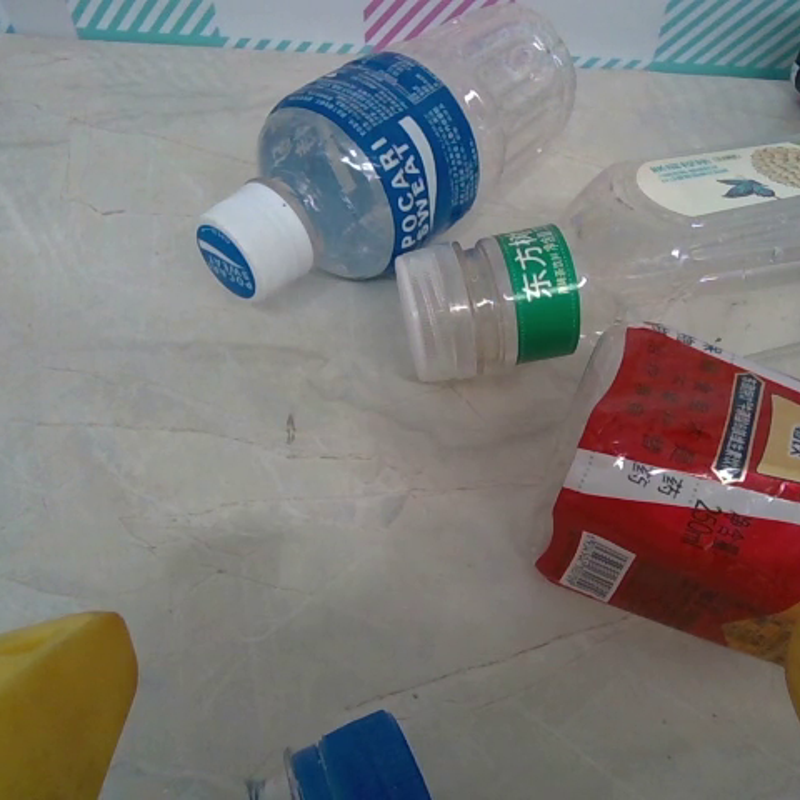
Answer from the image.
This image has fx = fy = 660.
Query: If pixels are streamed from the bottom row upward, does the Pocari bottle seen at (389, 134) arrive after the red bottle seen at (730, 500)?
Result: Yes
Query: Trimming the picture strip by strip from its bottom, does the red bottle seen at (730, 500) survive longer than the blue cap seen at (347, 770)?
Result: Yes
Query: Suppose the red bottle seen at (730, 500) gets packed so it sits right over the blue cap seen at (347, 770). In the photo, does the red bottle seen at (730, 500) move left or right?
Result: Left
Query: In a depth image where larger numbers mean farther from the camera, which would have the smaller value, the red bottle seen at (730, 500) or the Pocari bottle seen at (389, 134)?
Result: The red bottle
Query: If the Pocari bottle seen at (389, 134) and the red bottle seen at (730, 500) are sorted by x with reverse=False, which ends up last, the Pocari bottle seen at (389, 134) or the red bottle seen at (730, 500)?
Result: The red bottle
